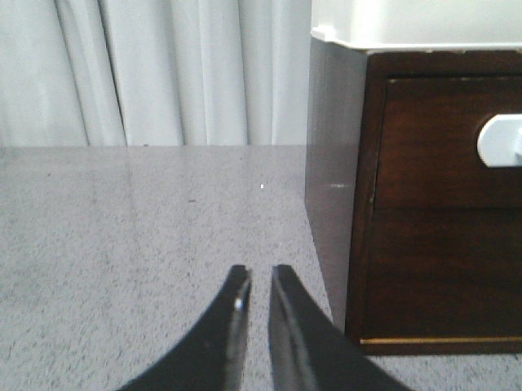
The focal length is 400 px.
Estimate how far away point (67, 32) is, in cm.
73.0
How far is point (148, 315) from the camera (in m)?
0.348
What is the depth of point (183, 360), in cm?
6.7
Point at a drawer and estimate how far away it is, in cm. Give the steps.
Pixel: (432, 167)
Edge pixels: (448, 77), (448, 207)
Size in the image = 207 - 77 = 130 px
Actual size ~ 8.0 cm
Depth = focal length * actual size / size in the image = 400 * 8.0 / 130 = 24.6 cm
